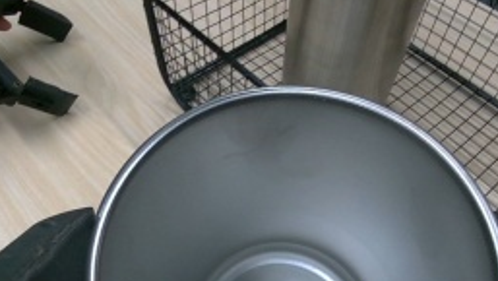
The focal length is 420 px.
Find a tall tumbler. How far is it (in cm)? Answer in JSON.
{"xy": [357, 4], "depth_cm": 24.2}
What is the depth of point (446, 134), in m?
0.339
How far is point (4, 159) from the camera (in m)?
0.331
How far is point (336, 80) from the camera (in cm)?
29.0
